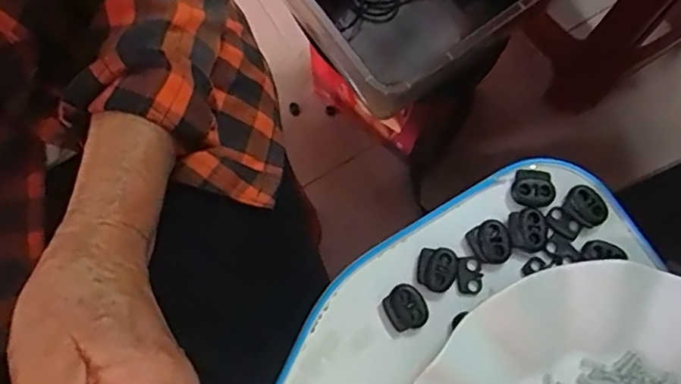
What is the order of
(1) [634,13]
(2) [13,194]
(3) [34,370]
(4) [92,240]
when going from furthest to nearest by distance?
(1) [634,13] > (2) [13,194] > (4) [92,240] > (3) [34,370]

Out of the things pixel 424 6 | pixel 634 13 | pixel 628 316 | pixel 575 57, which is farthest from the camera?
pixel 575 57

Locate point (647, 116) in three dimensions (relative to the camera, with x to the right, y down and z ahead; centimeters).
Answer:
(62.5, -15.4, 120.5)

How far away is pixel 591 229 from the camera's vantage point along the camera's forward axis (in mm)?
294

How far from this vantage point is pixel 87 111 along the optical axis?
0.313m

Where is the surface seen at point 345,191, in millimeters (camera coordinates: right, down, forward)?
(9, -1, 1032)

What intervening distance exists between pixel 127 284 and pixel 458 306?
0.498 feet

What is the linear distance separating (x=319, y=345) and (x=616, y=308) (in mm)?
139

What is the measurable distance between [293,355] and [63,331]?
10.4 cm

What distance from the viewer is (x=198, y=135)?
327 millimetres

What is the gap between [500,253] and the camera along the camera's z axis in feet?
0.946

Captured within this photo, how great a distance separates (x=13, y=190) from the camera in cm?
37.2

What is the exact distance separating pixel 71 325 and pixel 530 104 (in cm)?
95.0

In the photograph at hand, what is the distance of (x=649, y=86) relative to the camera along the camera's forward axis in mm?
1166

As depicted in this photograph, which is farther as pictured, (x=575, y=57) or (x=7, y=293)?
(x=575, y=57)

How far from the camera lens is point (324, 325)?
285mm

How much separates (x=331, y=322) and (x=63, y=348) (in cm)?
11.9

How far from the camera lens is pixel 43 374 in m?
0.217

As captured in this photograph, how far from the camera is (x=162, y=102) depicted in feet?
0.977

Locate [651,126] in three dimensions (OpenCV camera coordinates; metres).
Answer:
(0.637, -0.135, 1.213)

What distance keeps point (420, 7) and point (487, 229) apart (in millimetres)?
467

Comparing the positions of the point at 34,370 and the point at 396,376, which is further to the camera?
the point at 396,376

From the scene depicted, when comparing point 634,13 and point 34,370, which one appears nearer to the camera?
point 34,370
